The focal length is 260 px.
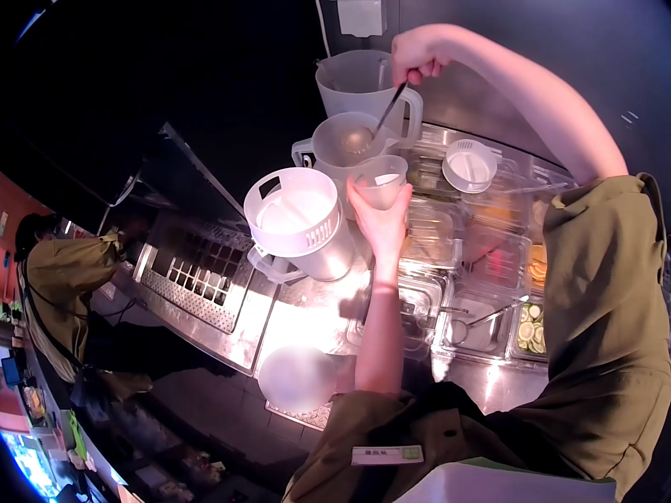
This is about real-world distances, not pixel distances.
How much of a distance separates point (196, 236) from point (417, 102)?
676mm

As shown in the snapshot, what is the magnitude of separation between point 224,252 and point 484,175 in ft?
2.283

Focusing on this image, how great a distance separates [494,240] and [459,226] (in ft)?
0.342

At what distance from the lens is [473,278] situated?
0.509 meters

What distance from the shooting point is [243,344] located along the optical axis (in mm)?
566

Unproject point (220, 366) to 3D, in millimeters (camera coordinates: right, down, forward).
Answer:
(-579, 566, 1105)

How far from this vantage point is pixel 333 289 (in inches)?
22.61

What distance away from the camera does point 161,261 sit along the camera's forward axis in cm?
67.6

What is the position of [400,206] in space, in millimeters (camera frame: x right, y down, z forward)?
(88, -62, 343)

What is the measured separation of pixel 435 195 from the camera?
64.9cm

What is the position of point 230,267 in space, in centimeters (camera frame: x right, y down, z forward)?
(-27.2, 4.0, 63.3)

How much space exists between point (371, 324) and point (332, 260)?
19.9cm

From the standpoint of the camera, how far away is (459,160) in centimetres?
55.1

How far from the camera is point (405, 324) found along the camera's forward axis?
503mm

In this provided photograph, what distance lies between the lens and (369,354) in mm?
339

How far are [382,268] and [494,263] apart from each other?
0.347 m

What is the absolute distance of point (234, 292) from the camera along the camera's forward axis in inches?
24.03
